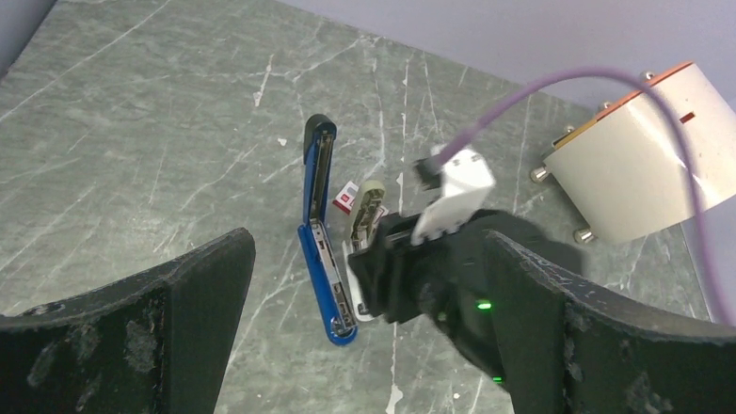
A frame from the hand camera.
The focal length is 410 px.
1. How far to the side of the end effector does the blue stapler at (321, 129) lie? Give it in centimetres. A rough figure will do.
6 centimetres to the left
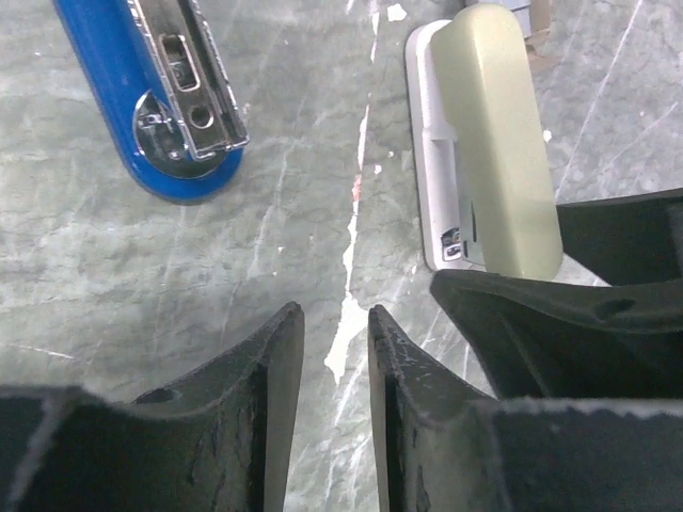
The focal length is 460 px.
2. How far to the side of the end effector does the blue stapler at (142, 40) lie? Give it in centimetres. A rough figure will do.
4 centimetres to the left
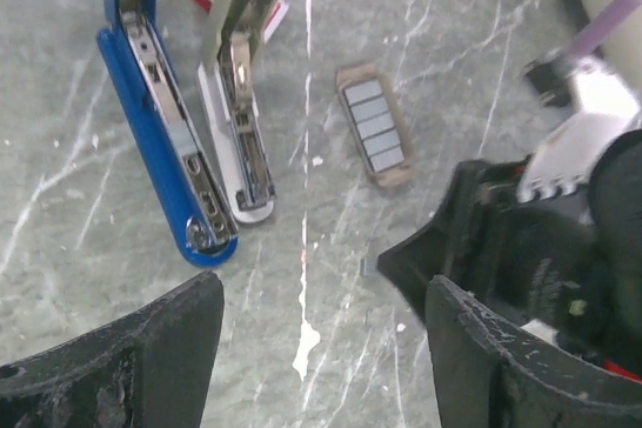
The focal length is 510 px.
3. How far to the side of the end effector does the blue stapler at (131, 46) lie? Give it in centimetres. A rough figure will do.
11 centimetres to the left
